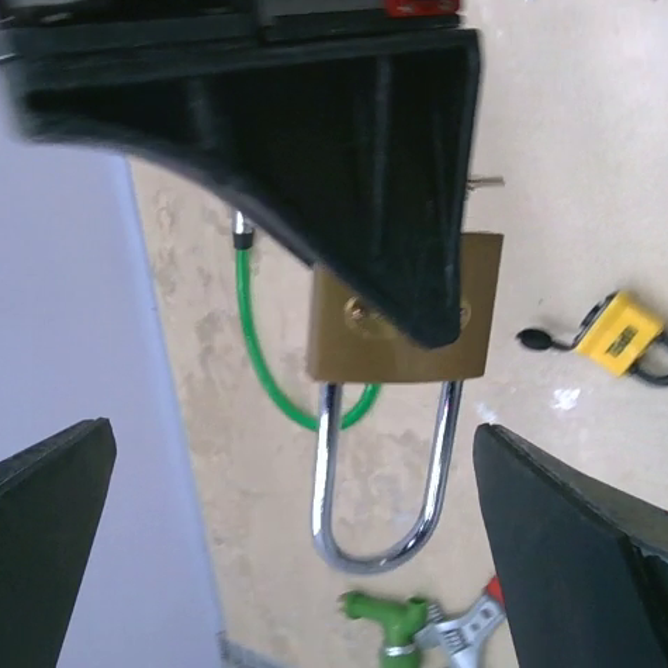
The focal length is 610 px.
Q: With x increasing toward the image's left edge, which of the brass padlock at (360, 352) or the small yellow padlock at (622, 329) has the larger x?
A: The brass padlock.
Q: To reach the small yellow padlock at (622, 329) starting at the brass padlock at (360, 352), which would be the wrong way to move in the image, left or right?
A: Left.
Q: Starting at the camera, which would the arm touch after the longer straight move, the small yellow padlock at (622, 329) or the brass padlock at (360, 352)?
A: The small yellow padlock.
